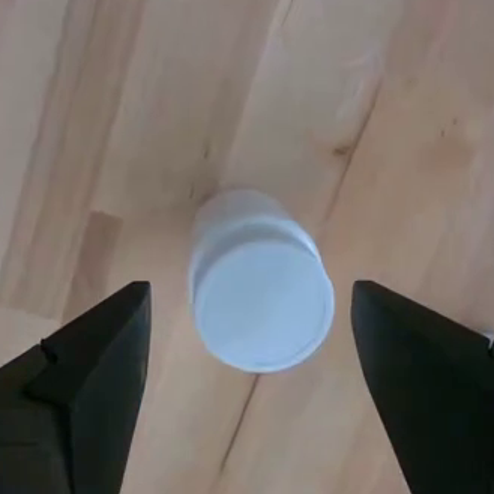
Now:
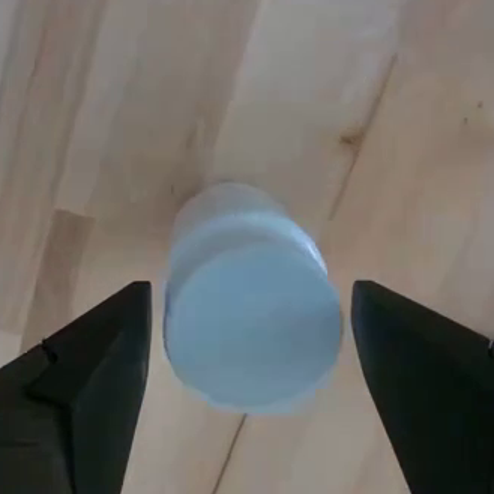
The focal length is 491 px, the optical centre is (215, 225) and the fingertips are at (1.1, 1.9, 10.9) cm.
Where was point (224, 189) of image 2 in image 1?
[236, 195]
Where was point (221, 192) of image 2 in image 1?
[233, 198]
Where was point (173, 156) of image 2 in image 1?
[192, 166]
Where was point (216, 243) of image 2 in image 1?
[229, 243]
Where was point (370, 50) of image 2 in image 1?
[360, 75]
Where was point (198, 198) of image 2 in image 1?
[213, 202]
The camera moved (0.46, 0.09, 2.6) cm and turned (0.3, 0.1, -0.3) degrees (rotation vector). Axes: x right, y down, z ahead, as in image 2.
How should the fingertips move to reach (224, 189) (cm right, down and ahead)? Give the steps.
Match in image 1: (236, 195)
Lens distortion: small
Without the rotation = (236, 195) rotated by (-0.3, -0.1, 0.3) degrees = (235, 198)
Parallax in x = 235 - 224 = 11 px
Pixels from centre = 235 - 215 = 20 px
Depth = (focal length * move right - pixels from centre * move ahead) / parallax = (491 * 0.46 - 20 * 2.6) / 11 = (225.86 - 52) / 11 = 173.86 / 11 = 15.8 cm
Right of the camera = (x - centre x) * depth / focal length = (224 - 215) * 15.8 / 491 = 0.3 cm
Down from the camera = (y - centre y) * depth / focal length = (189 - 225) * 15.8 / 491 = -1.2 cm
Offset = (right, down, depth) - fingertips = (0.3, -1.2, 15.8) - (1.1, 1.9, 10.9) = (-0.8, -3.1, 4.9) cm
If I closed now, would that point be between the fingertips? no
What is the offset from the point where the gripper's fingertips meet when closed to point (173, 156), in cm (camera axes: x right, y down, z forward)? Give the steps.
Match in image 1: (192, 166)
Lens distortion: small
Without the rotation = (192, 166) rotated by (-0.3, -0.1, 0.3) degrees = (191, 168)
Parallax in x = 191 - 173 = 18 px
Pixels from centre = 191 - 215 = -24 px
Depth = (focal length * move right - pixels from centre * move ahead) / parallax = (491 * 0.46 - (-24) * 2.6) / 18 = (225.86 - (-62.4)) / 18 = 288.26 / 18 = 16.0 cm
Right of the camera = (x - centre x) * depth / focal length = (173 - 215) * 16.0 / 491 = -1.4 cm
Down from the camera = (y - centre y) * depth / focal length = (156 - 225) * 16.0 / 491 = -2.2 cm
Offset = (right, down, depth) - fingertips = (-1.4, -2.2, 16.0) - (1.1, 1.9, 10.9) = (-2.5, -4.1, 5.1) cm
If I closed now, would that point be between the fingertips? no
